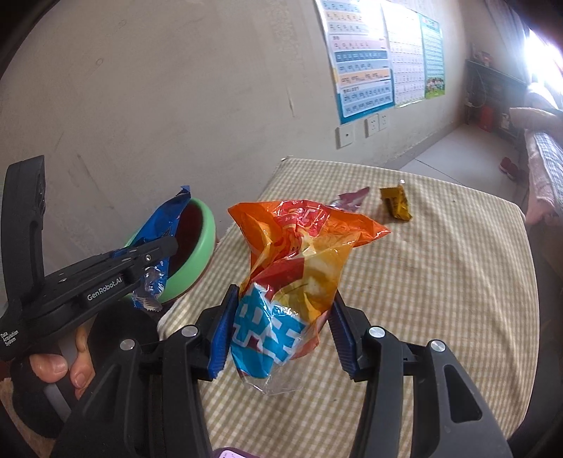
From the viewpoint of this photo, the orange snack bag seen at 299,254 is 0.10 m away.
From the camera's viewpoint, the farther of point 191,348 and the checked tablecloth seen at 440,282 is the checked tablecloth seen at 440,282.
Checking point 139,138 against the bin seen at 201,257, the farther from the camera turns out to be point 139,138.
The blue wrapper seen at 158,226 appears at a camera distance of 0.17 m.
